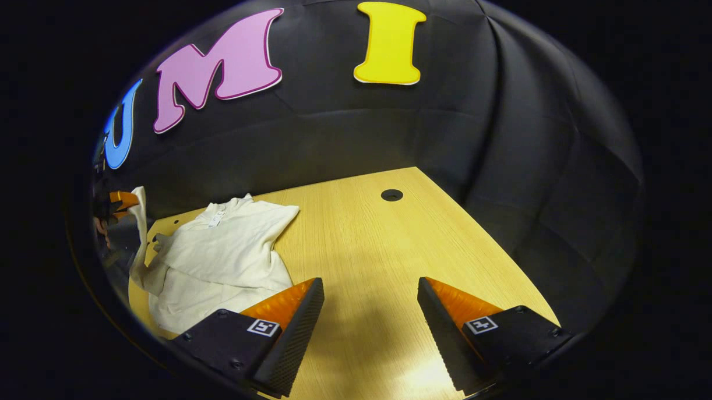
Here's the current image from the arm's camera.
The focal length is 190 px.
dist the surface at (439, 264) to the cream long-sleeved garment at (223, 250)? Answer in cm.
43.0

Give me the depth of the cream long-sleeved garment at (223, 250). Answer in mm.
317

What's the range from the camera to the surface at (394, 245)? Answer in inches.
12.7

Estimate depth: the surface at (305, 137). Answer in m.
0.419

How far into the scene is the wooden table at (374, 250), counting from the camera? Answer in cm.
31.8

